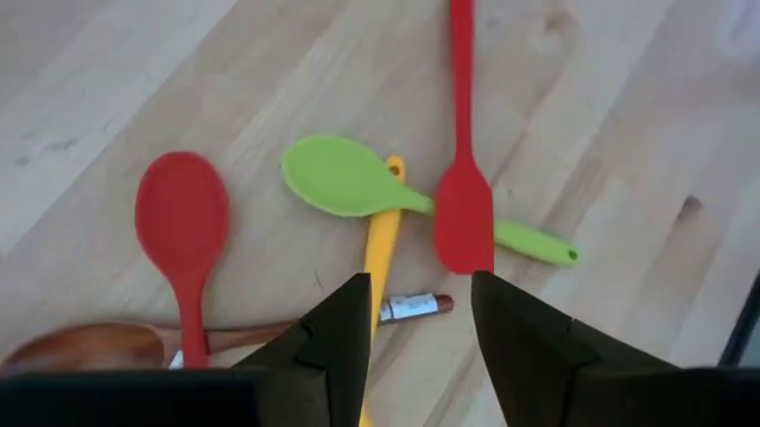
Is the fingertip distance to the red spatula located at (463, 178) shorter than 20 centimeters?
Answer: yes
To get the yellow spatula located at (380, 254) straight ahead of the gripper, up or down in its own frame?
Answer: down
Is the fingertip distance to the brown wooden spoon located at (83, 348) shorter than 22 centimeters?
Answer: yes
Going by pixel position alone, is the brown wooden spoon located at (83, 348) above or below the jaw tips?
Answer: below
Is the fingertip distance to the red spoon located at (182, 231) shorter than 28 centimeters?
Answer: yes
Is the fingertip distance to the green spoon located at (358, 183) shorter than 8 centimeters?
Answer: no
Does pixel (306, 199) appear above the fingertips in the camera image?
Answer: yes
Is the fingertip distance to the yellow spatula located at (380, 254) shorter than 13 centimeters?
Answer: yes
